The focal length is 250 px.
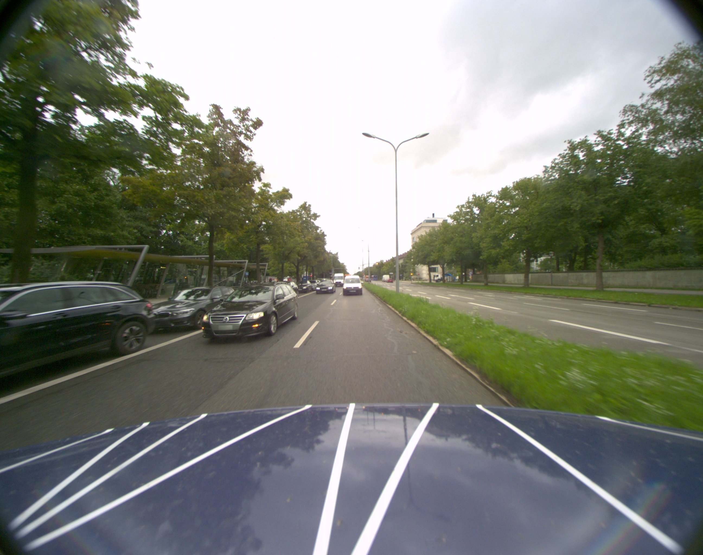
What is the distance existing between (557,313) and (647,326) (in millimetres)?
3095

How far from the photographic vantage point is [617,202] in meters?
16.9

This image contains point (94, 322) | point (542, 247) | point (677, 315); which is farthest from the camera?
point (542, 247)

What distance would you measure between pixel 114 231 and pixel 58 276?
32.0ft

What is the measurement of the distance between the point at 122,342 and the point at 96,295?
3.66 feet

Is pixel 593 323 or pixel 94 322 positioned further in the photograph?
pixel 593 323

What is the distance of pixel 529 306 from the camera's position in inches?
527

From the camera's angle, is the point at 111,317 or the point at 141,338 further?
the point at 141,338

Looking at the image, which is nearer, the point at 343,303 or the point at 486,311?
the point at 486,311

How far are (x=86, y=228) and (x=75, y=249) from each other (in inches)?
160

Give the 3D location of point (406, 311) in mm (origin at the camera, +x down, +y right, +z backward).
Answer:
(1189, 2059, -9455)

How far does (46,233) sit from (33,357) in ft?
70.9

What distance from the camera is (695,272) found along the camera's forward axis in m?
21.7

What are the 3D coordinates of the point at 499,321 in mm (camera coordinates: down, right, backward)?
(1473, 5276, -8850)

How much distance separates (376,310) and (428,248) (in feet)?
132

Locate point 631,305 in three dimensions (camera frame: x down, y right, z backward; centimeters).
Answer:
(143, 1579, -1399)

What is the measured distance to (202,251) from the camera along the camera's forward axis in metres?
38.7

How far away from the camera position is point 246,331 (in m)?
6.03

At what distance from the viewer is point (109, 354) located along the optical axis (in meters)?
5.10

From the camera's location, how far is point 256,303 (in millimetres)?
8472

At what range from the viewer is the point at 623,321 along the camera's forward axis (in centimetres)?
884

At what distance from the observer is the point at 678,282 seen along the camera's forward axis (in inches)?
901

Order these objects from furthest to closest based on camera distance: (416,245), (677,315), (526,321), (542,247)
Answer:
(416,245)
(542,247)
(677,315)
(526,321)
